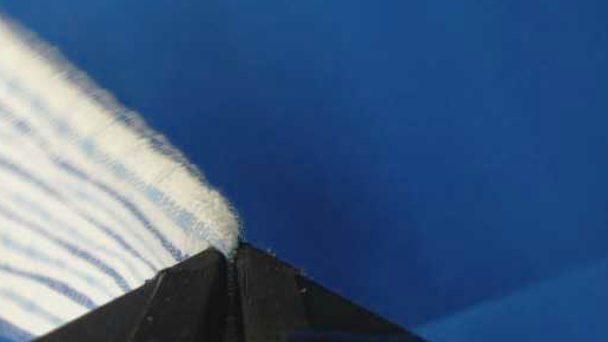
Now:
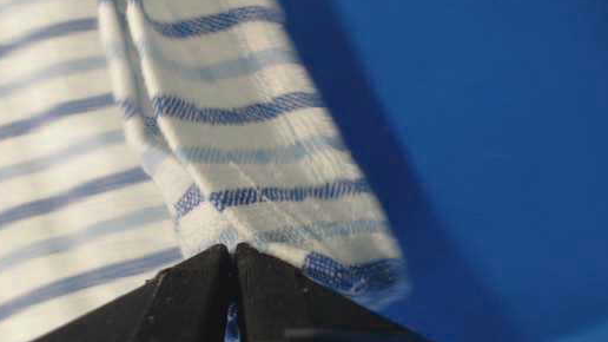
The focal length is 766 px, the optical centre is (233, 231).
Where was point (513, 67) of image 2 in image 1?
[402, 137]
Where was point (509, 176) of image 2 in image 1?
[400, 213]
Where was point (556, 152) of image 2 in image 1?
[433, 196]
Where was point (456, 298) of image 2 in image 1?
[362, 300]
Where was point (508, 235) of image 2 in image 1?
[399, 254]
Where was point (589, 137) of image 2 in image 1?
[456, 185]
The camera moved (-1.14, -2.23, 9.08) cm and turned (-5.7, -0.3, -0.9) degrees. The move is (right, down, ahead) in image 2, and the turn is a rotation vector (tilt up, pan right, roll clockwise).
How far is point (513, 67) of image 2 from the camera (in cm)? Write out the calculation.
In image 1: (402, 137)
Lens distortion: small
With the camera's turn undone = (402, 137) rotated by (5.7, 0.3, 0.9) degrees = (411, 61)
Parallax in x = 411 − 513 = -102 px
Pixels from centre = 411 − 233 = 178 px
Depth = (focal length × move right − pixels from centre × move ahead) / parallax = (766 × (-1.14) − 178 × 9.08) / (-102) = (-873.24 − 1616.24) / (-102) = -2489.48 / (-102) = 24.4 cm
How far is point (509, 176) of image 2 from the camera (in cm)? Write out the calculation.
In image 1: (400, 213)
Lens distortion: small
With the camera's turn undone = (400, 213) rotated by (5.7, 0.3, 0.9) degrees = (406, 139)
Parallax in x = 406 − 509 = -103 px
Pixels from centre = 406 − 233 = 173 px
Depth = (focal length × move right − pixels from centre × move ahead) / parallax = (766 × (-1.14) − 173 × 9.08) / (-103) = (-873.24 − 1570.84) / (-103) = -2444.08 / (-103) = 23.7 cm
